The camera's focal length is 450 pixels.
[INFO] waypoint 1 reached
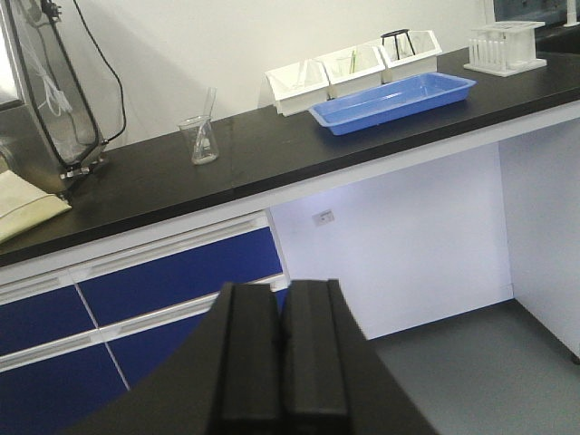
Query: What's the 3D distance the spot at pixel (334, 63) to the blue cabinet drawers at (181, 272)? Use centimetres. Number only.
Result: 86.5
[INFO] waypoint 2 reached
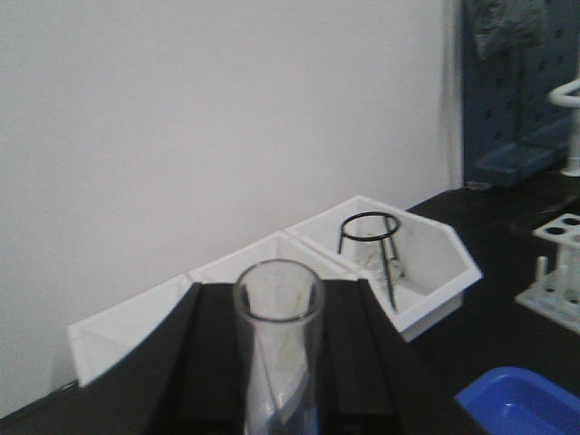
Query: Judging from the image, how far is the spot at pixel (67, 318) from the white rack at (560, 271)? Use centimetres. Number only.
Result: 65.0
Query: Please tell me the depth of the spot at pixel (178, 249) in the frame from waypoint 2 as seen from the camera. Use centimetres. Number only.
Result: 68.0
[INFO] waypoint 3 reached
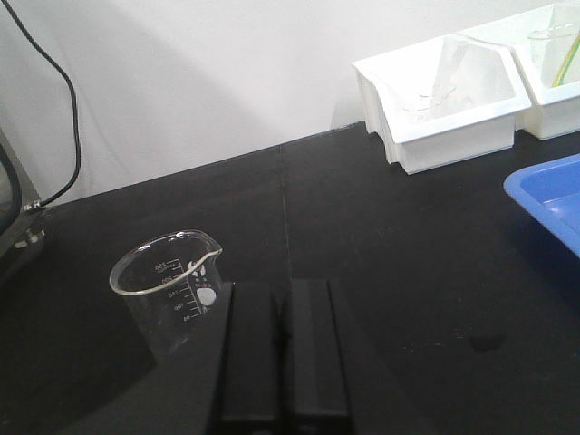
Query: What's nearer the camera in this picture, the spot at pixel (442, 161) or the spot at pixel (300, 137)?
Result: spot at pixel (442, 161)
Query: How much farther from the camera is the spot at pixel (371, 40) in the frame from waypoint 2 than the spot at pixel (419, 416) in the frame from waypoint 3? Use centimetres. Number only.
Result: 69.6
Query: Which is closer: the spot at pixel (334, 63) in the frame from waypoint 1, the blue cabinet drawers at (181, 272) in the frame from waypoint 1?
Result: blue cabinet drawers at (181, 272) in the frame from waypoint 1
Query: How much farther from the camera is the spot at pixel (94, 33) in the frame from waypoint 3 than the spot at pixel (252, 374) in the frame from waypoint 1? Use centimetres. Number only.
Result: 64.4
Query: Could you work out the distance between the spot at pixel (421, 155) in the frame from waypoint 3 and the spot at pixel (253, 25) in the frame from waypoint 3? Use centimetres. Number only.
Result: 36.4
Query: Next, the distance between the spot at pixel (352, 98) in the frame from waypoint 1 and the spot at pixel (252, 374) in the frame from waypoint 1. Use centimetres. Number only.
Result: 110.5
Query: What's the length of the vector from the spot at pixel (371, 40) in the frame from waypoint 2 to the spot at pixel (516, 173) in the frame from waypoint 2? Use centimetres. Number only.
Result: 39.8
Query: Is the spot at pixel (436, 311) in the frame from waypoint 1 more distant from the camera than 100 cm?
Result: Yes
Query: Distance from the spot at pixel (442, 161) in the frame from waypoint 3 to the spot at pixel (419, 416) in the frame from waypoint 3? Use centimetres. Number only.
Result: 51.9
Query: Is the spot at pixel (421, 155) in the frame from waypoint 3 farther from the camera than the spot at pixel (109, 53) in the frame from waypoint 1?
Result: No
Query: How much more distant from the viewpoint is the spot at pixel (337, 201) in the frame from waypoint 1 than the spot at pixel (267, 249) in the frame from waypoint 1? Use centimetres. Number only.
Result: 37.0
